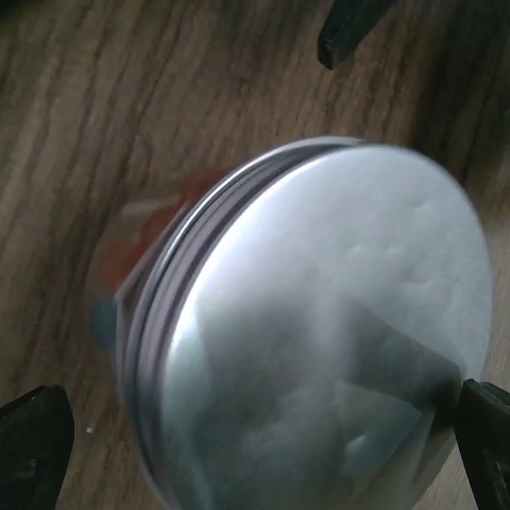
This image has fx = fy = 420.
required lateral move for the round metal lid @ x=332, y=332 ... Right
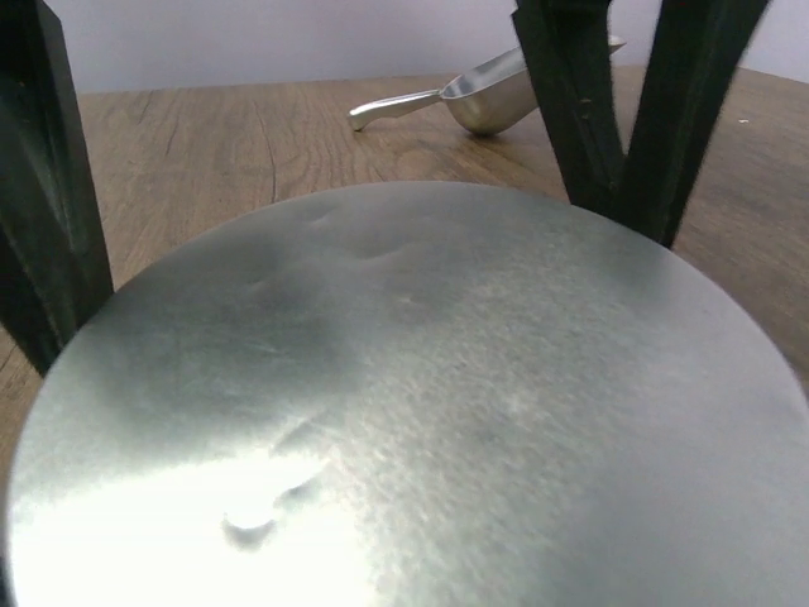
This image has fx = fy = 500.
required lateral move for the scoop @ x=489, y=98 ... Right
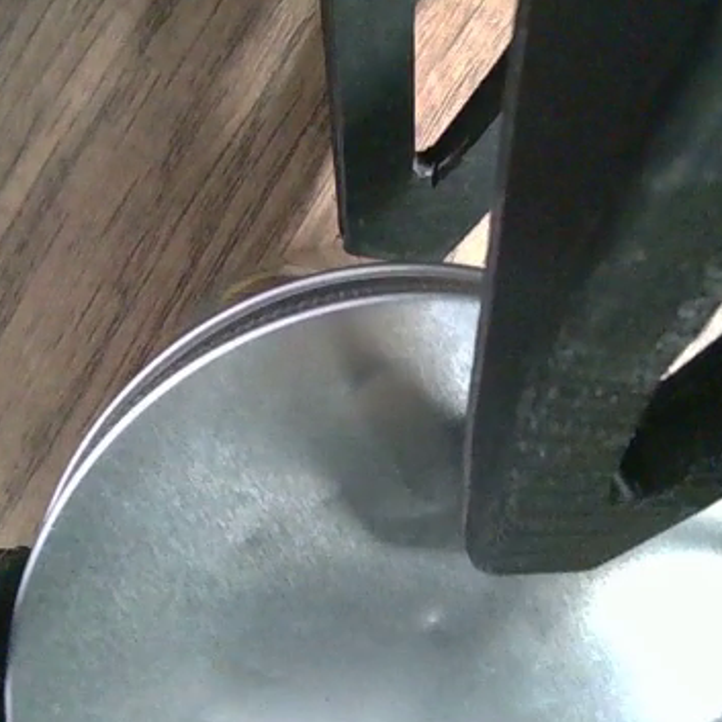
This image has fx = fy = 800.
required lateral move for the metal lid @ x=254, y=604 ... Left
